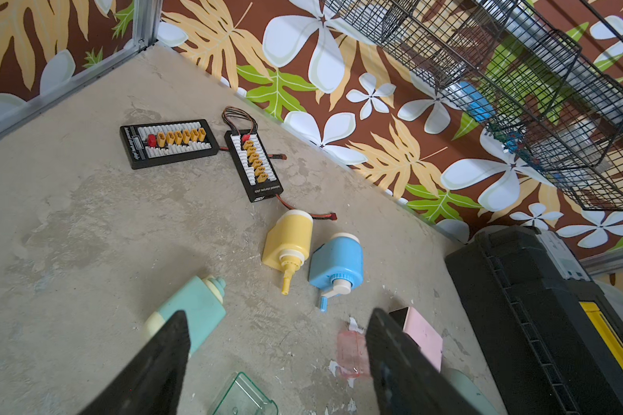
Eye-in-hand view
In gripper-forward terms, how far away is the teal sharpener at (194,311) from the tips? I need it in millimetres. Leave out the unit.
117
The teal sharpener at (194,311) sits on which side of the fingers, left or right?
left
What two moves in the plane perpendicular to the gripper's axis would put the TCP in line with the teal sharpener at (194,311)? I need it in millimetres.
left: 89; down: 147
